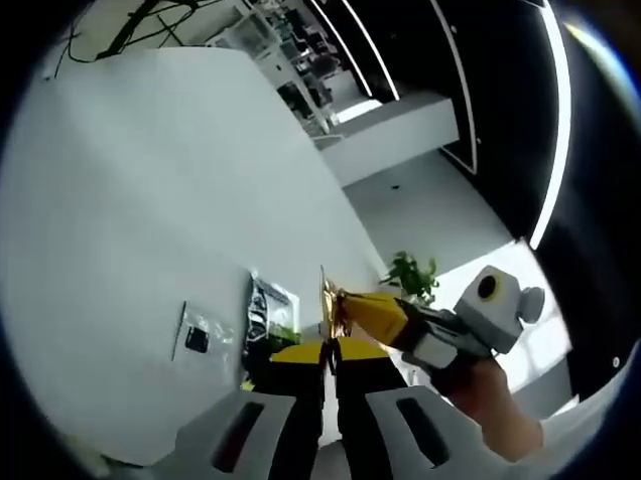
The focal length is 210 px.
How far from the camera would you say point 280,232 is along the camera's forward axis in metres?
0.397

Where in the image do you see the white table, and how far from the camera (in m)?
[149, 180], 0.167 m

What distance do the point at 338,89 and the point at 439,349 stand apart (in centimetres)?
607.6

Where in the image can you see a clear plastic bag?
[198, 336]

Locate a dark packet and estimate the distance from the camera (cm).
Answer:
[263,313], 26.0 cm

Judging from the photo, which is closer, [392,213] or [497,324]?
[497,324]

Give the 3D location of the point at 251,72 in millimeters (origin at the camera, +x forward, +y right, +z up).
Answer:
(598, -268, 638)

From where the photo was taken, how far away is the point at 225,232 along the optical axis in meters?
0.260

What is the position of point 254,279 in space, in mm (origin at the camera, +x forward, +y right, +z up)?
(275, -89, -53)

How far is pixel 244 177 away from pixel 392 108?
3149 millimetres

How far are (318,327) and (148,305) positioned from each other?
251 millimetres

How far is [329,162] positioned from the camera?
2.960 metres

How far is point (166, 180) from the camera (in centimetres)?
19.1

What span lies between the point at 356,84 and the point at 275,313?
607.5 cm

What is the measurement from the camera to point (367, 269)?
103.2 centimetres

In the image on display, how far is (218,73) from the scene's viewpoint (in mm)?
367

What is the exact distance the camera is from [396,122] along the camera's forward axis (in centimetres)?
248.2

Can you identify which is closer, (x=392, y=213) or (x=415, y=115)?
(x=415, y=115)

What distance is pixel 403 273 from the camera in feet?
3.534

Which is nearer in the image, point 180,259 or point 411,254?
point 180,259
